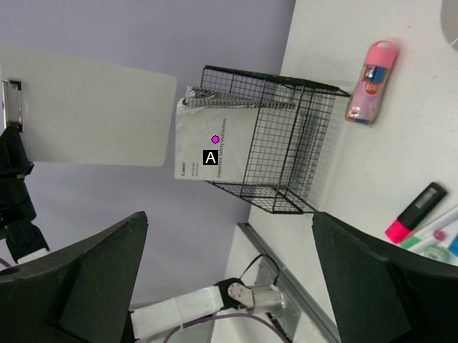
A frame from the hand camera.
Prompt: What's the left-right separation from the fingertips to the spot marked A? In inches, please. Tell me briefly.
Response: Something like 1.2 inches left.

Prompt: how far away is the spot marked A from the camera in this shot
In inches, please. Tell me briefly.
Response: It's 22.8 inches away.

